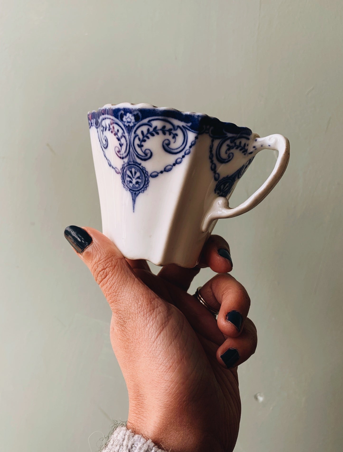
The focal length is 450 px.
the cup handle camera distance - 19 cm
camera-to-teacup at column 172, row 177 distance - 18 cm
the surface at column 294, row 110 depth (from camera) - 27 cm
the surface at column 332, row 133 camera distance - 28 cm
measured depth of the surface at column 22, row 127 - 27 cm
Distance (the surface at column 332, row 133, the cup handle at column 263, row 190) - 11 cm
